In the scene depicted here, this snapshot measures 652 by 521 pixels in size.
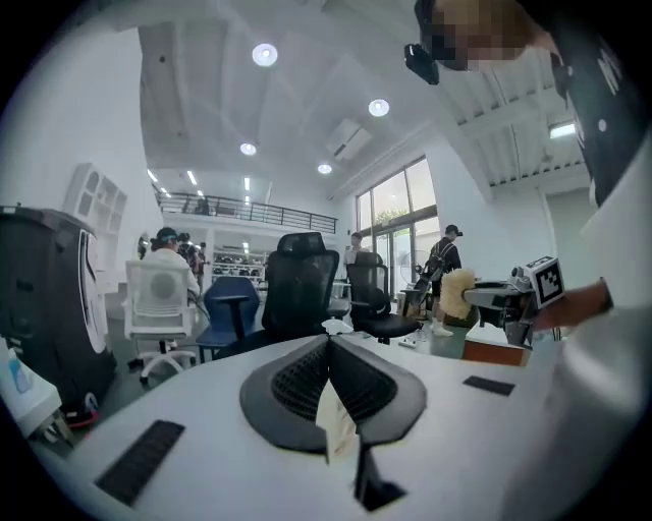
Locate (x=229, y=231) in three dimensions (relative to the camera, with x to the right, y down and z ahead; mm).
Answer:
(-3480, -983, 4926)

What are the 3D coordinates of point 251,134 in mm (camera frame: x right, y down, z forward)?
(-2581, -4242, 4067)

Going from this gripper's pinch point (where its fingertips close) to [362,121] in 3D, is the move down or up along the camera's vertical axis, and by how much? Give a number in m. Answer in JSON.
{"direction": "up", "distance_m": 4.116}

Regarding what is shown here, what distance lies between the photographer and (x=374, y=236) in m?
5.459

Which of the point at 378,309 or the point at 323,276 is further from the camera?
the point at 378,309

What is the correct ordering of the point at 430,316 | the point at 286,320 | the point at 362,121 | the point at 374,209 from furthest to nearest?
the point at 374,209 > the point at 362,121 > the point at 430,316 > the point at 286,320

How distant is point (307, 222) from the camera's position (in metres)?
6.508

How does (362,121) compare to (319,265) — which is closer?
(319,265)

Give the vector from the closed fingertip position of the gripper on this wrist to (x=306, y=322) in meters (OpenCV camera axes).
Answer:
(-0.143, 0.360, 0.843)

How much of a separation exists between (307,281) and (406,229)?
14.325 feet

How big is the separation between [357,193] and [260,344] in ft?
21.760

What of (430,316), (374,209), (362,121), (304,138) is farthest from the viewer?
(374,209)

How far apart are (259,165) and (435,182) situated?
6.194m

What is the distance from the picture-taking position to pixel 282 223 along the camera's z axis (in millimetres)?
6015

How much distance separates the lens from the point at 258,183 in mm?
6183

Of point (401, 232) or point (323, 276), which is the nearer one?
point (323, 276)

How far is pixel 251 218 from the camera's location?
5480 mm

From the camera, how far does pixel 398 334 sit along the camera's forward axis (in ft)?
3.585

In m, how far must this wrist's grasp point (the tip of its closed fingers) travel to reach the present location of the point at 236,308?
0.838

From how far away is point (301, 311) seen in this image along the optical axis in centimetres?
95.8

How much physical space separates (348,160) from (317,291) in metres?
6.038

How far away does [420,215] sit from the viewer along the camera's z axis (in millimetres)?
3883

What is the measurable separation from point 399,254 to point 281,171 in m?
5.638

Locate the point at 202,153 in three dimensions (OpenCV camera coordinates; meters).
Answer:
(-4.724, -4.022, 4.155)

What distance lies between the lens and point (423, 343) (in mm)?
1649

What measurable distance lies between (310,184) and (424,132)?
4991 mm

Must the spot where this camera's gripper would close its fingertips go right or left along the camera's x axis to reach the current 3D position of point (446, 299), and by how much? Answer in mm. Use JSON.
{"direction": "right", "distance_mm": 225}
